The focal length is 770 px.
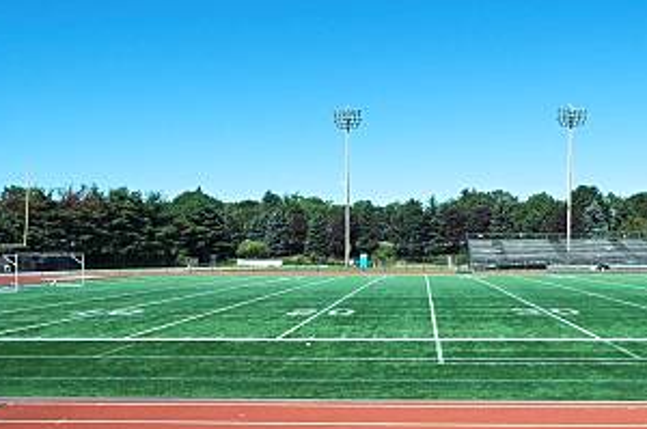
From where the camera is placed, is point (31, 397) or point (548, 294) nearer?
point (31, 397)

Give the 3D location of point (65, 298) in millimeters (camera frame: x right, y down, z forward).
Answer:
(-10189, 3407, 31563)

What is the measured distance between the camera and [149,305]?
27687 millimetres

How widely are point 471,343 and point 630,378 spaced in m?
4.67

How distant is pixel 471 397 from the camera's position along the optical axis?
36.8 feet

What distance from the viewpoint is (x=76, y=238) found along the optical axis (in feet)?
230

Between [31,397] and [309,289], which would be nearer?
[31,397]

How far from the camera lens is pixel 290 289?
119ft

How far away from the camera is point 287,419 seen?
10035 millimetres

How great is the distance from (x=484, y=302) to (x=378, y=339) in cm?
1060

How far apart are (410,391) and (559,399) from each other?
227cm

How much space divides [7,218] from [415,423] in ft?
214

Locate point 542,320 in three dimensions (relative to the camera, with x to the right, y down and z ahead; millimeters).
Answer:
(6057, 2930, 20673)

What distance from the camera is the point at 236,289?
36598 mm

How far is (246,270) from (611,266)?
31.2m

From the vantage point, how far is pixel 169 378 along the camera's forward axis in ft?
43.5

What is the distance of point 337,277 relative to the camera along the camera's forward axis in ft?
173

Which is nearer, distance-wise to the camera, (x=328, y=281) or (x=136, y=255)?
(x=328, y=281)

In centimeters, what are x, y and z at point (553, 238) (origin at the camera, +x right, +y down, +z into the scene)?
(2320, 244, 7571)

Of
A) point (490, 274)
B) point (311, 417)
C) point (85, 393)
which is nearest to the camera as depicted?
point (311, 417)

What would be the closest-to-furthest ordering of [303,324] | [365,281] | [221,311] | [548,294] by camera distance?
[303,324]
[221,311]
[548,294]
[365,281]

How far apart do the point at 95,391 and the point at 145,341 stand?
5.25 meters

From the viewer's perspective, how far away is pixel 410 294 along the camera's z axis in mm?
32118
